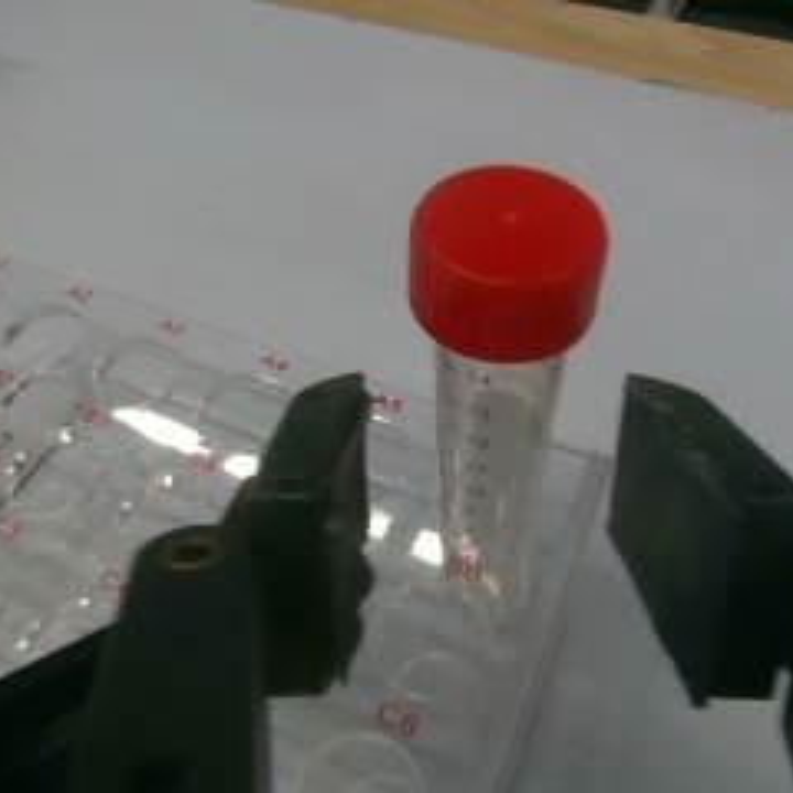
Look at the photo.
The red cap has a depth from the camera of seventy-three millimetres.
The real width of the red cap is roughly nineteen millimetres.
